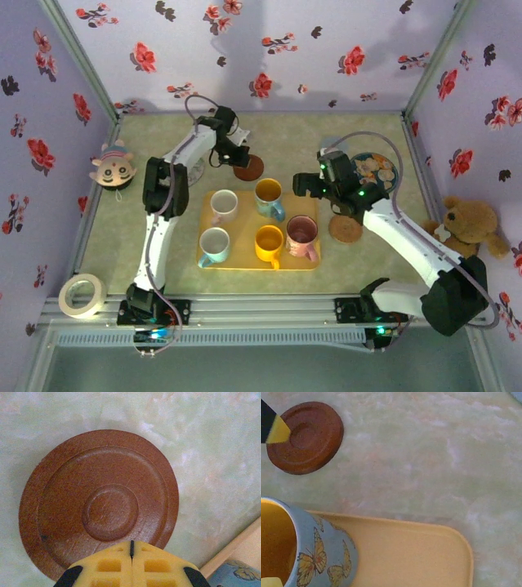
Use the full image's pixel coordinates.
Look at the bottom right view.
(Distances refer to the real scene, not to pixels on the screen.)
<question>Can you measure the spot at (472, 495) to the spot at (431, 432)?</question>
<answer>9.5cm.</answer>
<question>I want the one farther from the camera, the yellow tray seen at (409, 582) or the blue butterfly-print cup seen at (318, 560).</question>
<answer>The yellow tray.</answer>
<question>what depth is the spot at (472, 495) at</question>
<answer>27.5cm.</answer>
